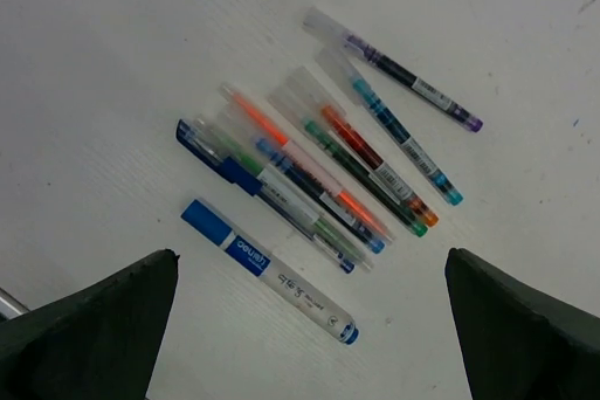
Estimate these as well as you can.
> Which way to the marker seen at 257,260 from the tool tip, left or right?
Relative to my fingers, the marker seen at 257,260 is on my left.
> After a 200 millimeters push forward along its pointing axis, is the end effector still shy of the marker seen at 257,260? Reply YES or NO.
NO
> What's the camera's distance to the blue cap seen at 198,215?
From where the picture was taken, the blue cap seen at 198,215 is about 290 millimeters away.
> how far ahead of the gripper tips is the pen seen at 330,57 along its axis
For the fingertips to be even with the pen seen at 330,57, the arm must advance 181 millimeters.
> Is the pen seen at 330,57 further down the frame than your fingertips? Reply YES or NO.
NO.
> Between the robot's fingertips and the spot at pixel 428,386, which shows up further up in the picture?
The robot's fingertips are further up in the picture.
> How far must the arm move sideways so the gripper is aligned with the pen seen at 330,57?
The TCP must translate sideways to align with the pen seen at 330,57, by 2 millimeters to the right.
